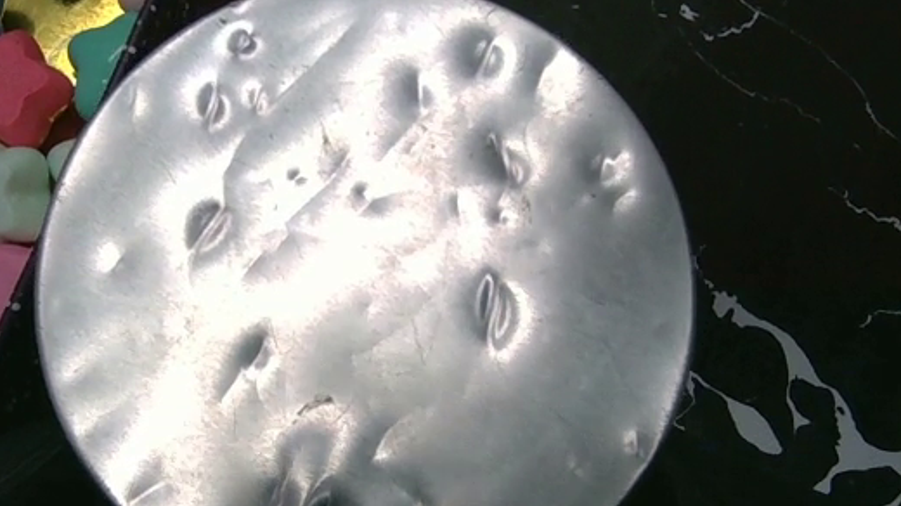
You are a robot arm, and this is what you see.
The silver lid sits 70 millimetres from the gripper's fingertips.
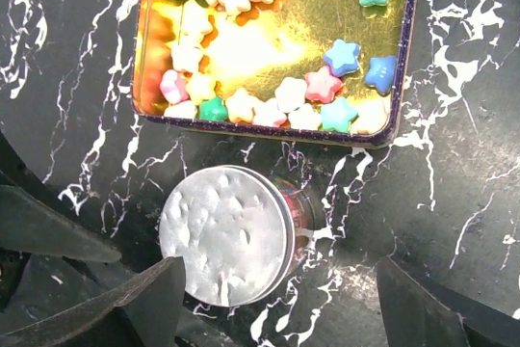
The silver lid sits 101 millimetres from the gripper's fingertips.
